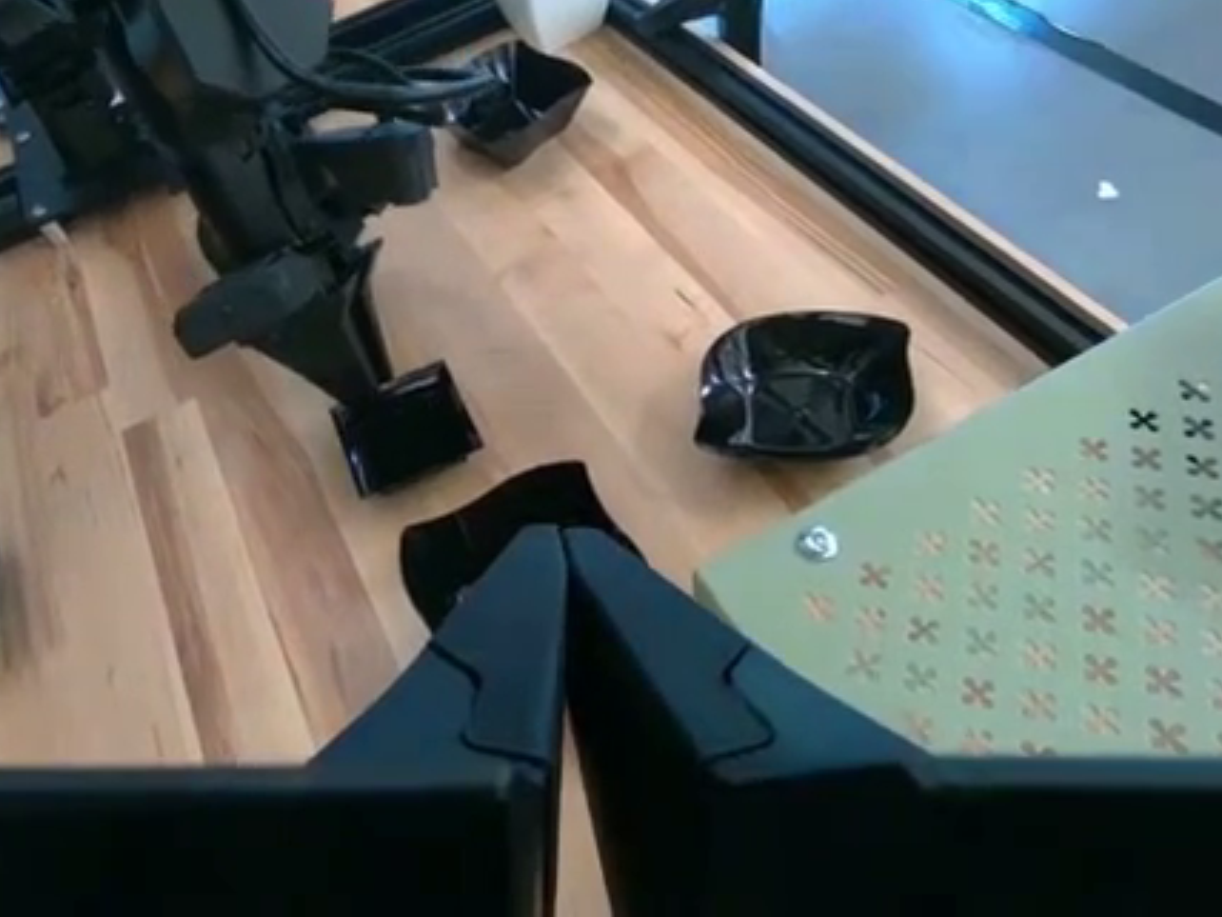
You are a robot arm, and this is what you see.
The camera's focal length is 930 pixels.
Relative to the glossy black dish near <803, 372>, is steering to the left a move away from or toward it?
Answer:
Away from
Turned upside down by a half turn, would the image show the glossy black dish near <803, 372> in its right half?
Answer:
No
